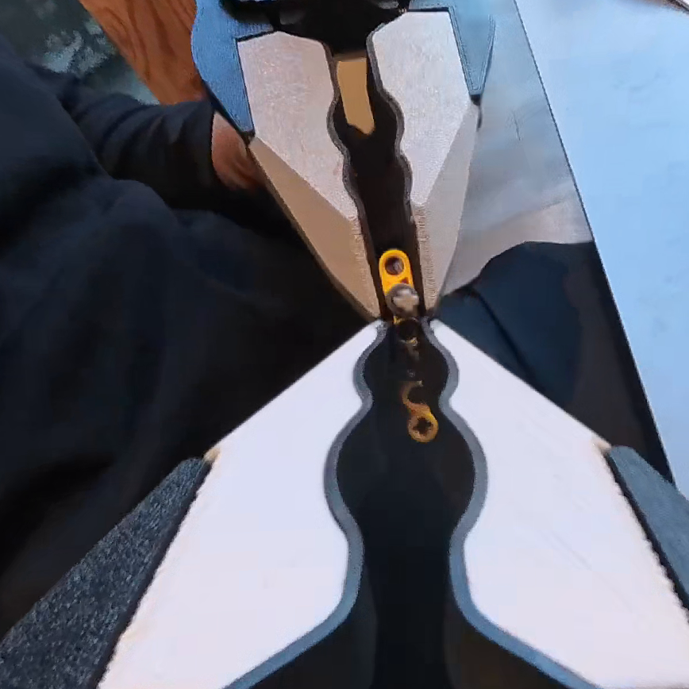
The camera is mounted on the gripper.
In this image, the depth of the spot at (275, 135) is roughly 181 millimeters.
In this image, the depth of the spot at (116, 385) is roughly 165 millimeters.
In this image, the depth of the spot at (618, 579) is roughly 71 millimeters.
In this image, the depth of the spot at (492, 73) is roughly 364 millimeters.
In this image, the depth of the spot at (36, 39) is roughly 4059 millimeters.
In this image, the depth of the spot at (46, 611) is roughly 74 millimeters.
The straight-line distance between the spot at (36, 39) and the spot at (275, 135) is 4545 millimeters.
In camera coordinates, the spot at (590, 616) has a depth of 67 millimeters.
